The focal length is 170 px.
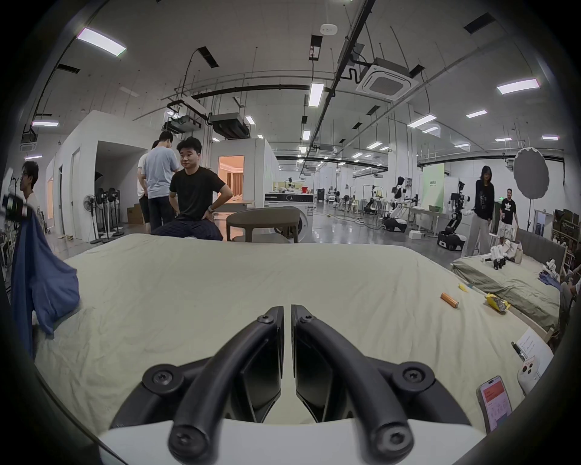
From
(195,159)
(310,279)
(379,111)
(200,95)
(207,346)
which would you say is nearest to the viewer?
(207,346)

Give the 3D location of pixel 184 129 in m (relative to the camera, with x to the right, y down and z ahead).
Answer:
(-3.960, -3.880, 4.863)

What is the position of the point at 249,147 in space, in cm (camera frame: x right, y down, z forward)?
(-167.9, -346.4, 628.0)

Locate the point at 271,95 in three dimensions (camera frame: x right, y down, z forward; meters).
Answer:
(-0.791, -5.780, 5.689)

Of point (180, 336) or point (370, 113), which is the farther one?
point (370, 113)

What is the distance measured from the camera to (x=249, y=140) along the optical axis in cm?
620.7

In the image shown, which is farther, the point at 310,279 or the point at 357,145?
the point at 357,145

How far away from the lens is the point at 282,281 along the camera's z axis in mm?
550

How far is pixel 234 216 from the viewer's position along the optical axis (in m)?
1.19

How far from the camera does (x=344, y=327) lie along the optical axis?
34.1cm

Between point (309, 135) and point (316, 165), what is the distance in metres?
1.47

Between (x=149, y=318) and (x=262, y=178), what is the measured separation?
6.78 m

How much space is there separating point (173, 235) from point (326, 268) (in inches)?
52.35

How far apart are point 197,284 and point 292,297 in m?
0.30

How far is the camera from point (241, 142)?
6.23 m

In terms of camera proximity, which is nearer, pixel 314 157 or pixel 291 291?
pixel 291 291

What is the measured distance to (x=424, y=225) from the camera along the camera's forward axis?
15.035ft

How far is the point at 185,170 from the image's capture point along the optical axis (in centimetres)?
132.5

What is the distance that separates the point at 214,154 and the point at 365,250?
24.113 ft

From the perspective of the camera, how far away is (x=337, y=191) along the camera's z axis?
744.5cm

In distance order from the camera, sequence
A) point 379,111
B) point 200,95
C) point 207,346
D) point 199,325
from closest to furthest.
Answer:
point 207,346
point 199,325
point 200,95
point 379,111

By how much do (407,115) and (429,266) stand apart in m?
7.95

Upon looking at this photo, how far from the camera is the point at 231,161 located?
6619 mm
